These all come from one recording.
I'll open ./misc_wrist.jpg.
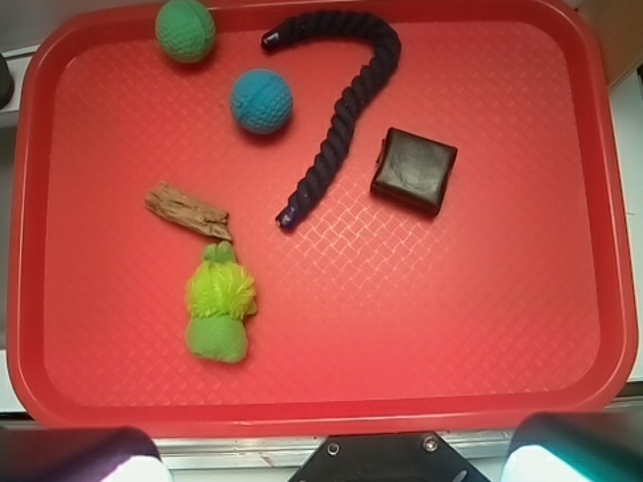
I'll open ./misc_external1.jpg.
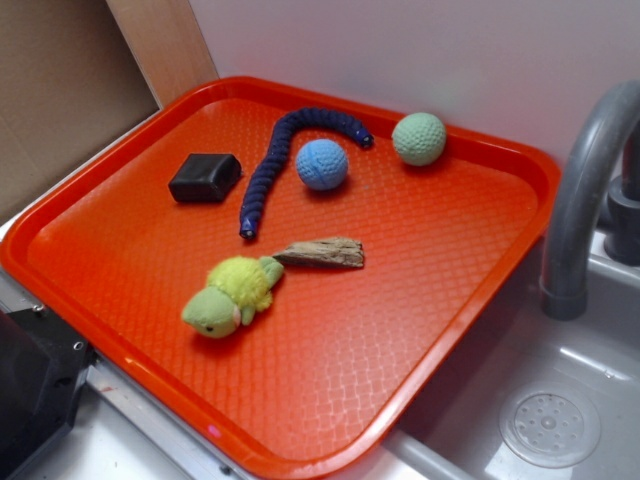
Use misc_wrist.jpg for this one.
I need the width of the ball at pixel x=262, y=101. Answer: Approximately 4 cm.
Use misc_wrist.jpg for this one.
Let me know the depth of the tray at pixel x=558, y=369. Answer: 28 cm, roughly.
